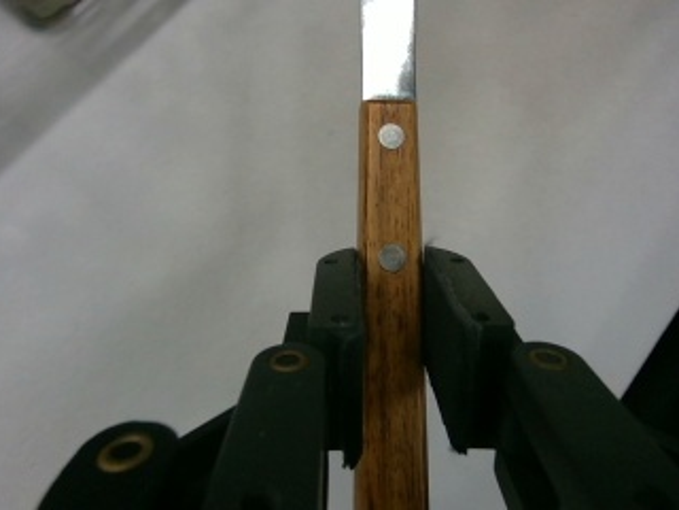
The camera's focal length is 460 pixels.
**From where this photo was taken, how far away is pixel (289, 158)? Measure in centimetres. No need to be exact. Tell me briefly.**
The depth is 17cm.

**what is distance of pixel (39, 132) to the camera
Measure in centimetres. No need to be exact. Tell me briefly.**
16cm, roughly.

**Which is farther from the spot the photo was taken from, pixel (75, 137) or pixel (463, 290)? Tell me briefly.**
Pixel (75, 137), it's more distant.

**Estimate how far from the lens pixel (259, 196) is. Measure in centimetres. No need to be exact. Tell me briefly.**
Its depth is about 16cm.

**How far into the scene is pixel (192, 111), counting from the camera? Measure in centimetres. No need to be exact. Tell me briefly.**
It's roughly 17cm from the lens.

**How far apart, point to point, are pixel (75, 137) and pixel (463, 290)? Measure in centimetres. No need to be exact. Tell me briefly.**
It comes to 15cm.

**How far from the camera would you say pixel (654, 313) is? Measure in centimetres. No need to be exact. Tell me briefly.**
Looks like 17cm.

